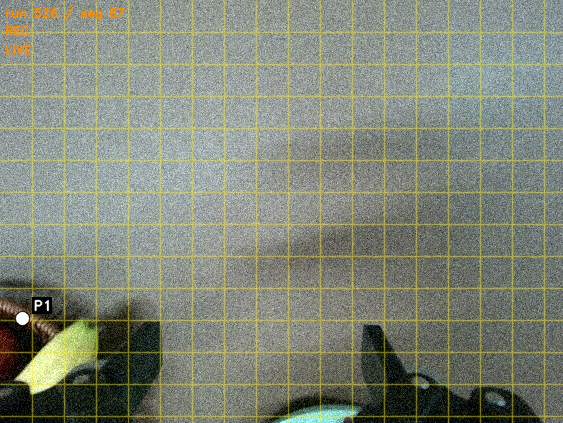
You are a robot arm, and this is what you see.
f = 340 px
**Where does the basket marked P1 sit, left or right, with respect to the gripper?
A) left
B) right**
A) left

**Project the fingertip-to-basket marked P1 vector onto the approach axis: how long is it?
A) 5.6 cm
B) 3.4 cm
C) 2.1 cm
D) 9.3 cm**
D) 9.3 cm

